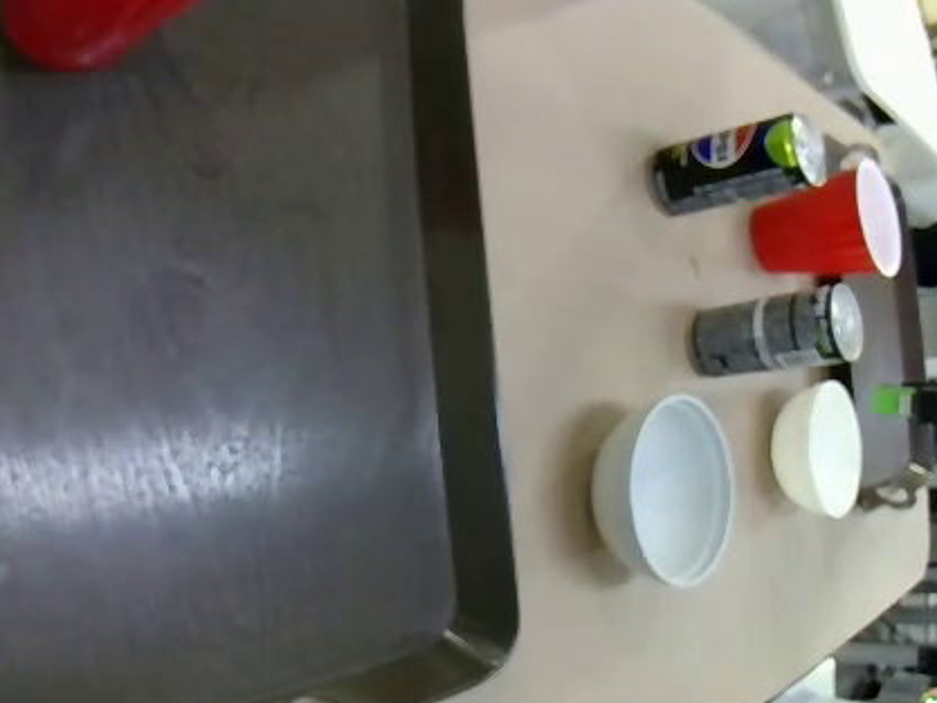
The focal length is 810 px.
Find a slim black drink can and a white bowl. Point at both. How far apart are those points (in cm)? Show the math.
Slim black drink can: at (765, 158), depth ≈ 46.3 cm
White bowl: at (663, 466), depth ≈ 51.1 cm
Offset in the image plane ≈ 19.8 cm
Depth offset = 51.1 - 46.3 = 4.8 cm
Straight-line distance = √(offset in the image plane² + depth offset²) = √(19.8² + 4.8²) = 20.4 cm
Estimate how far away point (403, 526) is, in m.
0.381
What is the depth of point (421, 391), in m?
0.388
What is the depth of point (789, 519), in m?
0.660
